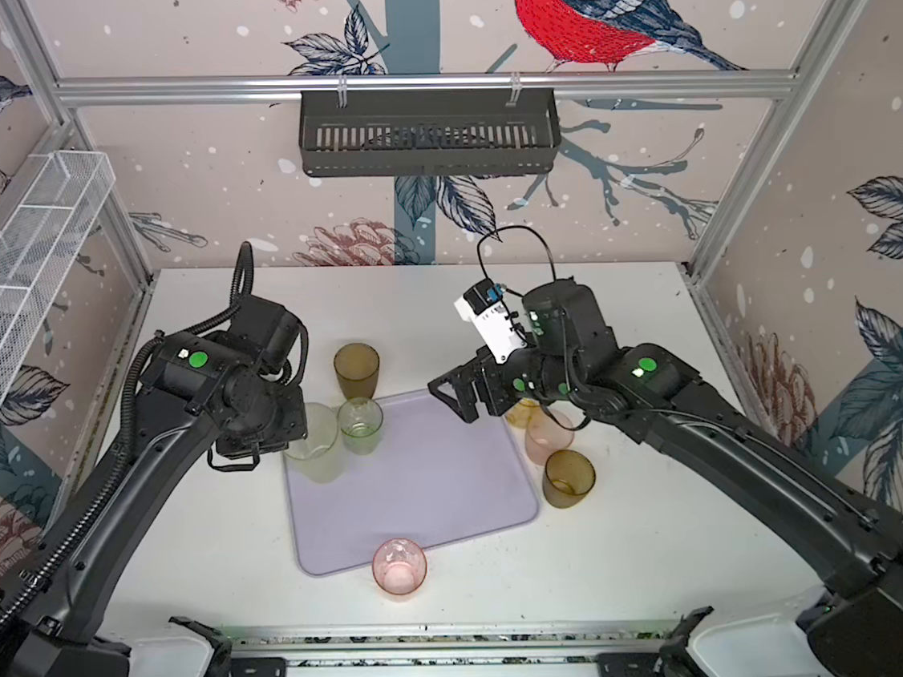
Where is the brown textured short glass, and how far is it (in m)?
(568, 477), 0.899 m
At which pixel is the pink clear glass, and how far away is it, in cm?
(399, 569), 83.8 cm
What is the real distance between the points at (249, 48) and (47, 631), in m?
0.821
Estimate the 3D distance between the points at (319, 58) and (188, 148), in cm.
29.7
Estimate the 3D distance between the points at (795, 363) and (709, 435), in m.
0.630
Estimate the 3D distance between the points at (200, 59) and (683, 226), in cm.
96.5
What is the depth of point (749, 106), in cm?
98.7
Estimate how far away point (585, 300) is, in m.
0.560
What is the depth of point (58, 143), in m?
0.939
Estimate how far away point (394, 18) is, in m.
0.894
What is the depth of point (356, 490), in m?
0.922
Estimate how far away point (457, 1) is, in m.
0.879
